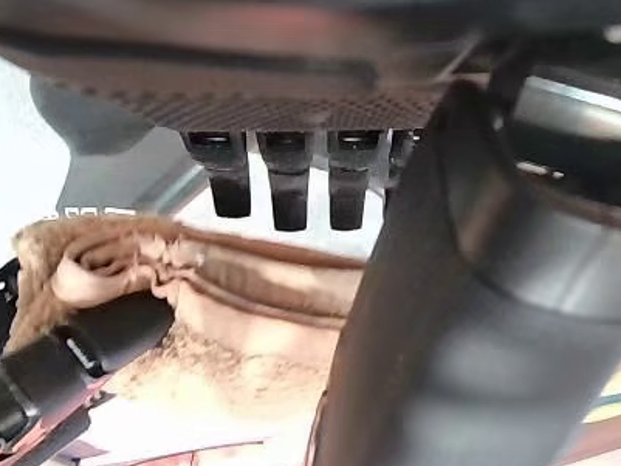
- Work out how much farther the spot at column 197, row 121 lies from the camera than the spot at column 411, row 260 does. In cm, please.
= 2.0
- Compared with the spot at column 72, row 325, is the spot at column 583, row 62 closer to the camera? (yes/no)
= yes
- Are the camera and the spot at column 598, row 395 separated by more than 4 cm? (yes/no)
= yes
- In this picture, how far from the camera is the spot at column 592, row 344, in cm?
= 5.9
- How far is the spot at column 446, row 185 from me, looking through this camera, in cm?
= 6.4
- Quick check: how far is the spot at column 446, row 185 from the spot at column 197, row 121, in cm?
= 5.1
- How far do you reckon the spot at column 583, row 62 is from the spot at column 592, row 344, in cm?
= 3.5
